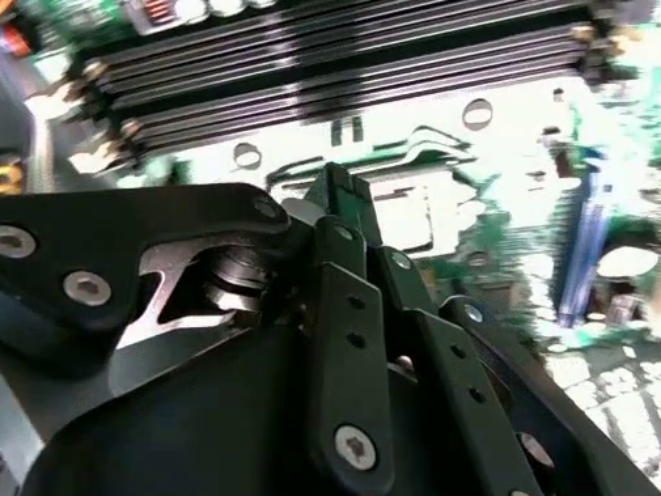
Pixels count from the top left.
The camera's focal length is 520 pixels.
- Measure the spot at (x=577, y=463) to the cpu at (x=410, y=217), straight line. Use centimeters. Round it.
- Just about 11cm.
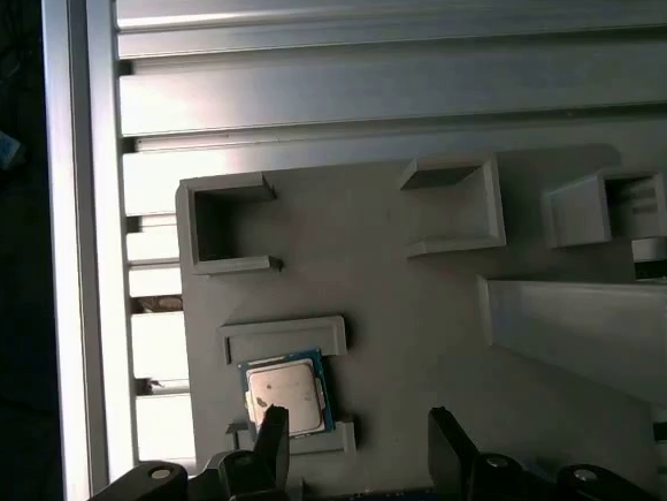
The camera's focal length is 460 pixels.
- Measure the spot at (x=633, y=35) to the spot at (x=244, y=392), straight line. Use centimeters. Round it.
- Just about 26cm.
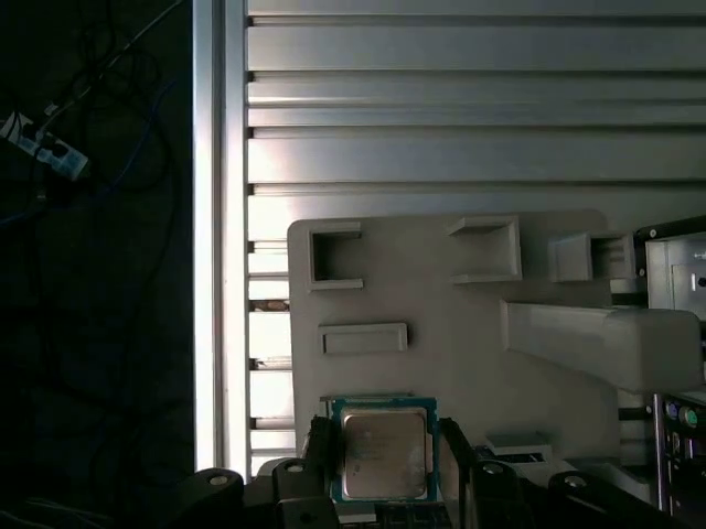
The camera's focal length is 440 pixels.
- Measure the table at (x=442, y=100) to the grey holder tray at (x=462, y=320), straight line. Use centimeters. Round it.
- Just about 15cm.
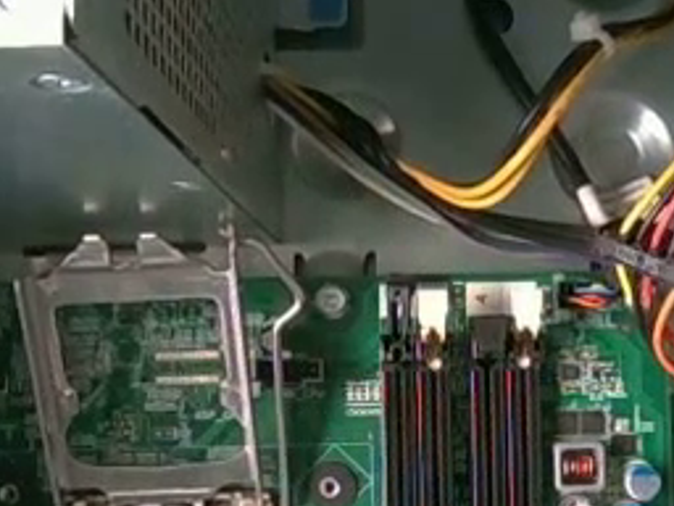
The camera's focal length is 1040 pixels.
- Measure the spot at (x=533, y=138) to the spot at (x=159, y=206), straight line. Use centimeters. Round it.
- Just about 7cm.
